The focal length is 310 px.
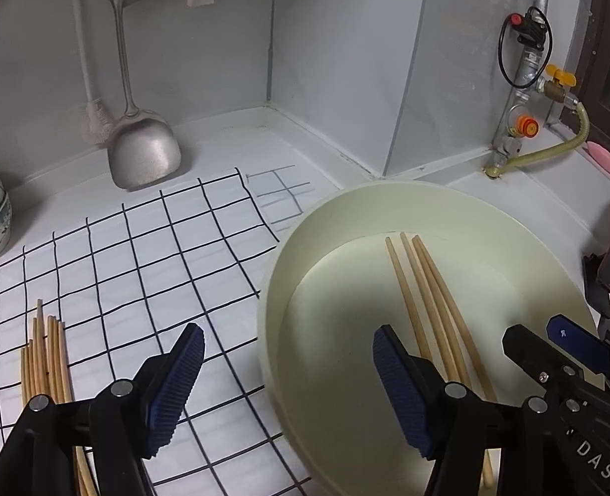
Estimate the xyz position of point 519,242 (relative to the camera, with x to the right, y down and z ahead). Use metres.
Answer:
(0.218, -0.006, 0.255)

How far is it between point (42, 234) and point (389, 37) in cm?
46.7

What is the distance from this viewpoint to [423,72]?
258 mm

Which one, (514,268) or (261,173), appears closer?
(514,268)

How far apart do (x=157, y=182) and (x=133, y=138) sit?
7.3 cm

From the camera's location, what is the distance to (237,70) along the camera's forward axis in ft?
1.334

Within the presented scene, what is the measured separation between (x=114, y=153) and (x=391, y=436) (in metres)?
0.394

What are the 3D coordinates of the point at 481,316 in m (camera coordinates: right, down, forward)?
(0.162, 0.062, 0.242)

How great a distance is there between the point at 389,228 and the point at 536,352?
0.640ft

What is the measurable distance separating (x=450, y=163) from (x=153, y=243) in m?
0.403

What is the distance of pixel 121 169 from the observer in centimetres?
31.3

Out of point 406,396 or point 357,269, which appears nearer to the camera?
point 406,396

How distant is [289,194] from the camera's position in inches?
13.86

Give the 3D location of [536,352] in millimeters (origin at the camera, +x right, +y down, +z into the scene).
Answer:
(115, 51, 111)

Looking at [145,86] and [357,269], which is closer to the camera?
[357,269]

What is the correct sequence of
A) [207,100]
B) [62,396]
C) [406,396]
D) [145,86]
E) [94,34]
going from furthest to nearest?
1. [207,100]
2. [145,86]
3. [94,34]
4. [62,396]
5. [406,396]

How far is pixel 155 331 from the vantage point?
0.227 metres

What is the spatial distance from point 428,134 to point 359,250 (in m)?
0.183

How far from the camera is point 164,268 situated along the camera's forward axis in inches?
10.62

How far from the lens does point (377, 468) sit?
0.155 meters

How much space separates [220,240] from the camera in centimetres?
30.5

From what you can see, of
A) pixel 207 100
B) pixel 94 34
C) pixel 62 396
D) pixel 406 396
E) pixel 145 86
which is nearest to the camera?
pixel 406 396

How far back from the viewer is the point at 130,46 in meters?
0.285
